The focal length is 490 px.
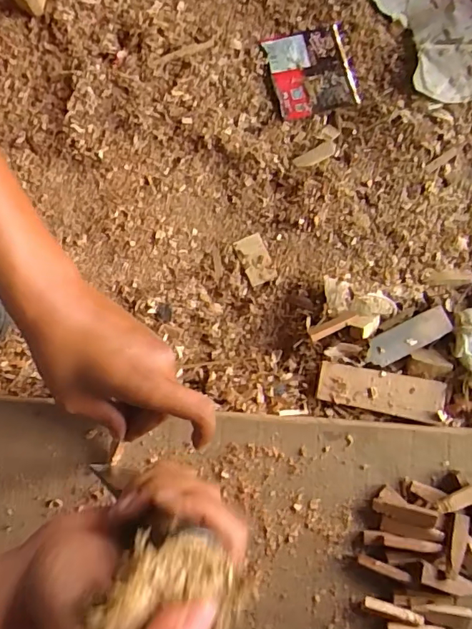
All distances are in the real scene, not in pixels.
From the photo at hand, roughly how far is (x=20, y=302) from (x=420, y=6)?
515 mm

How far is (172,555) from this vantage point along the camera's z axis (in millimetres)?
201

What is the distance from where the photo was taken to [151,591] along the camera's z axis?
195 millimetres

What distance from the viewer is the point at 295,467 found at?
402 millimetres

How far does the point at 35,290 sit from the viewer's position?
308 mm

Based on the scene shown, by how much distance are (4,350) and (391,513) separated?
1.163 ft

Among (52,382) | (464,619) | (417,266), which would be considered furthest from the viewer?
(417,266)

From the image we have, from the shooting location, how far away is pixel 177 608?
0.192 metres

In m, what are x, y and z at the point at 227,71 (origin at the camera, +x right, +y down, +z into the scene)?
(-0.009, -0.252, 0.509)

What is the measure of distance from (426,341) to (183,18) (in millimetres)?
409

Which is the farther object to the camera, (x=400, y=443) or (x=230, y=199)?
(x=230, y=199)

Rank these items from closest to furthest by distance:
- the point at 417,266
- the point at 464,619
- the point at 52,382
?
the point at 52,382, the point at 464,619, the point at 417,266

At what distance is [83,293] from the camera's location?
33.1cm

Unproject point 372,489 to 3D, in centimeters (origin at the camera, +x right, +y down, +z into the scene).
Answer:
(11.2, 14.3, 40.2)

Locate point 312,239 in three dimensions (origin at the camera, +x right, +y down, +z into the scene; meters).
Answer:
(0.075, -0.074, 0.484)

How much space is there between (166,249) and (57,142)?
0.147 m

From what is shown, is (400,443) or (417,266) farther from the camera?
(417,266)

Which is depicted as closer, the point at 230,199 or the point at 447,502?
the point at 447,502

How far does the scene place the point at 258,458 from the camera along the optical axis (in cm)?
40.2

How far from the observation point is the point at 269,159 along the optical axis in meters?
0.496

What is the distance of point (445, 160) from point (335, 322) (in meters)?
0.218

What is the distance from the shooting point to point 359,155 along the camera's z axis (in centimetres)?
50.1

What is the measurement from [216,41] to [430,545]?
510mm
